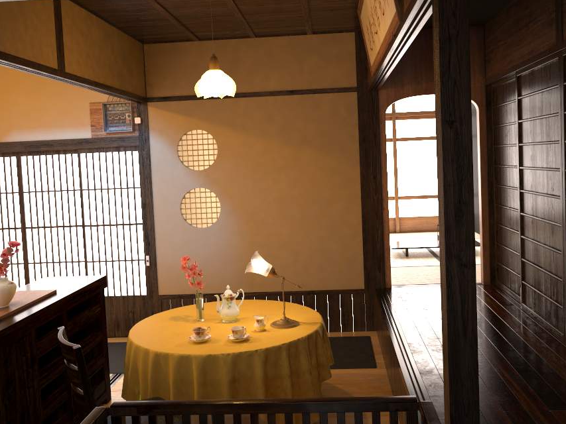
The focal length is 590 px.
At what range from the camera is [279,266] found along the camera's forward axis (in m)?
6.07

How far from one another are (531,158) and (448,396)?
3.01m

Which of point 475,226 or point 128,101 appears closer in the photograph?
point 128,101

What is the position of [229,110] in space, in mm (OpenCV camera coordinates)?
(-546, -1030, 5965)

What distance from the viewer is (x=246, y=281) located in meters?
6.11

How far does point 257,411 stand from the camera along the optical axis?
212 cm

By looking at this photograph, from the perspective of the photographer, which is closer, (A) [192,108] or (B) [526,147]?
(B) [526,147]

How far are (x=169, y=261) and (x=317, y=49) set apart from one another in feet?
8.70

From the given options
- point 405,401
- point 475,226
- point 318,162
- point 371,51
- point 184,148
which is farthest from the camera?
point 475,226

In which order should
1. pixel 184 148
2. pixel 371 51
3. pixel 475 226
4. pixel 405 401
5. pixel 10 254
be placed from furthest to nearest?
pixel 475 226 → pixel 184 148 → pixel 371 51 → pixel 10 254 → pixel 405 401

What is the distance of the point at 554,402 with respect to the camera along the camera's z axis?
10.3 ft

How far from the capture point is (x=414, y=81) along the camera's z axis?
5783 mm

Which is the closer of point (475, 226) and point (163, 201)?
point (163, 201)

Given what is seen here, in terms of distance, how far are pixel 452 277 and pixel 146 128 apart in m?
4.58

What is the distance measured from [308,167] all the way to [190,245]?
1462mm

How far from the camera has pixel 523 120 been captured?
4.68 m

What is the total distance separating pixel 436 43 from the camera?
2026 millimetres

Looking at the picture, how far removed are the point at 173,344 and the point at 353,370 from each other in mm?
1907

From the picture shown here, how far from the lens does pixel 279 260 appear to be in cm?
607

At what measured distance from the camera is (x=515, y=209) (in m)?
5.17

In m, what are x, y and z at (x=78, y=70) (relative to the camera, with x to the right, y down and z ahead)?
(-1.54, -1.07, 4.43)

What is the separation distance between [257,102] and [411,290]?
8.00 ft

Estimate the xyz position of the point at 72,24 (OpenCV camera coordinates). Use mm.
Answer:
(-1556, -1393, 4344)
